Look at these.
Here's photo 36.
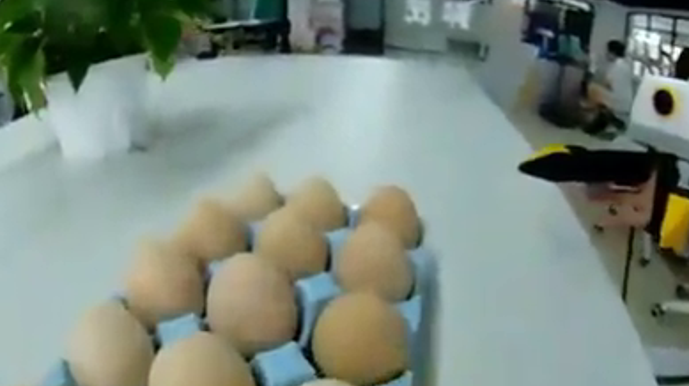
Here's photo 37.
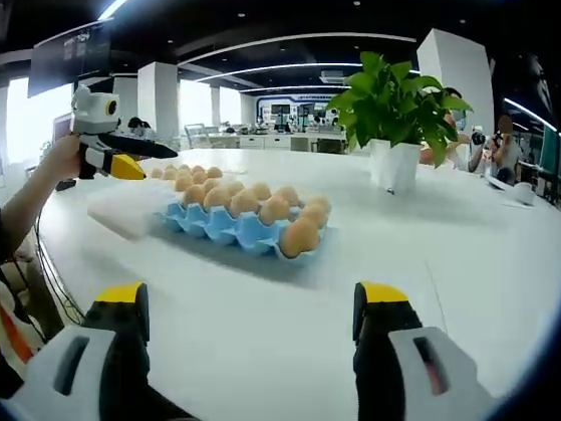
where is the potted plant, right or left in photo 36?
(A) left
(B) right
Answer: A
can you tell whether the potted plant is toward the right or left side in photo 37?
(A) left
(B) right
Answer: B
